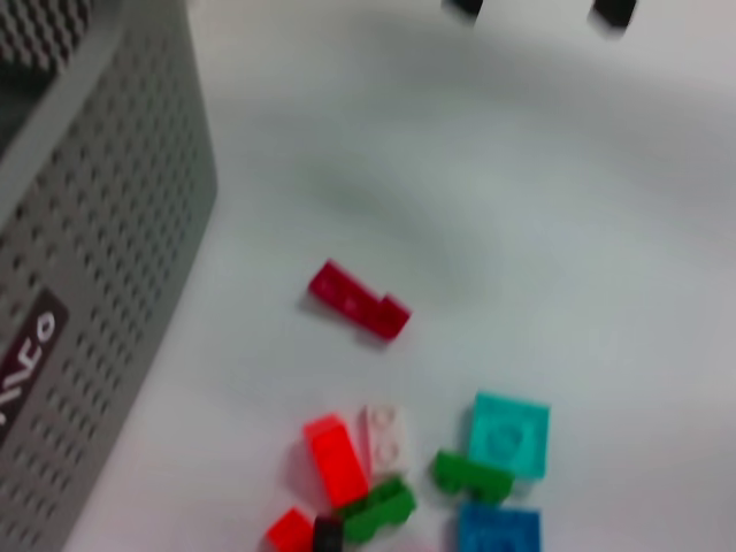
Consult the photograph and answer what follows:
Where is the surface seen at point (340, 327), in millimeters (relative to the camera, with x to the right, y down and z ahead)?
(-9, 22, 326)

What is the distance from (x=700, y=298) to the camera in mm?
338

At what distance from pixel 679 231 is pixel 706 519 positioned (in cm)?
14.3

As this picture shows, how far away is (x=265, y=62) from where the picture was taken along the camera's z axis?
419 millimetres

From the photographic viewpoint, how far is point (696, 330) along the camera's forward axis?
0.329 metres

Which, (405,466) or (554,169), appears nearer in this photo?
(405,466)

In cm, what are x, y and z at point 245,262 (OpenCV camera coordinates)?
(-5.6, -0.8, 34.3)

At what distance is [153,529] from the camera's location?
0.915 ft

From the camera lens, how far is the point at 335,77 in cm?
41.4

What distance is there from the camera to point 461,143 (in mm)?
387

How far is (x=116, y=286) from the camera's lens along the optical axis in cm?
24.9

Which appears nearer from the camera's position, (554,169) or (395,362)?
(395,362)

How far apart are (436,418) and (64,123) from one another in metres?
0.189

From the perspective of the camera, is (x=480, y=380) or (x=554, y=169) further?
(x=554, y=169)

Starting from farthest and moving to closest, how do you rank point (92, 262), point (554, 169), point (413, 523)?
1. point (554, 169)
2. point (413, 523)
3. point (92, 262)

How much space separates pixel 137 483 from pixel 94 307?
3.51 inches

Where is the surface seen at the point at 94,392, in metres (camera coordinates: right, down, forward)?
(-0.095, 0.040, 0.253)

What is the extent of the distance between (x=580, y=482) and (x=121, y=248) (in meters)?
0.204

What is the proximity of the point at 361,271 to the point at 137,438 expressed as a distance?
0.415 ft

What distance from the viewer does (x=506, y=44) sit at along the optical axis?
17.01 inches

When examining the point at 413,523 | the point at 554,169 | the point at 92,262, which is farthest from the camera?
the point at 554,169

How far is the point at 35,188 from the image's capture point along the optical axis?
18.5 centimetres

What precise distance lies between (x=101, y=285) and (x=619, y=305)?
23.2cm
